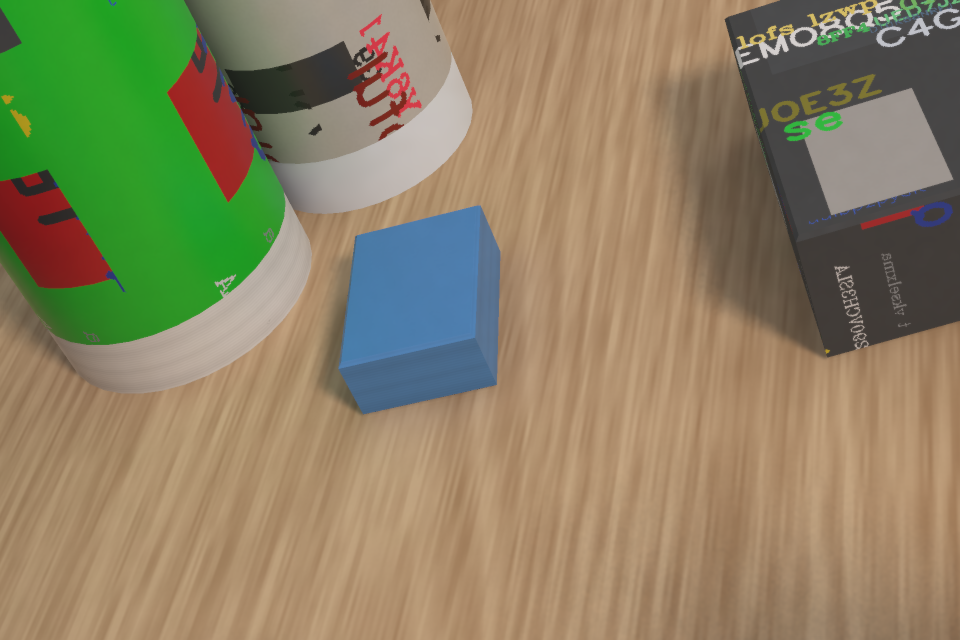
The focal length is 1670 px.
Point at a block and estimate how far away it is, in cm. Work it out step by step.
Position in the image: (422, 311)
Edge pixels: (344, 326), (498, 292)
Span in the image = √((498 − 344)² + (326 − 292)²) = 158 px
Physical span ≈ 3.2 cm
Depth = focal length × physical span ÷ span in the image = 1670 × 3.2 ÷ 158 = 33.8 cm
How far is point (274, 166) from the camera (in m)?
0.375
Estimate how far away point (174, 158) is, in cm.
32.4
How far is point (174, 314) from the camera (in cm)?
33.9
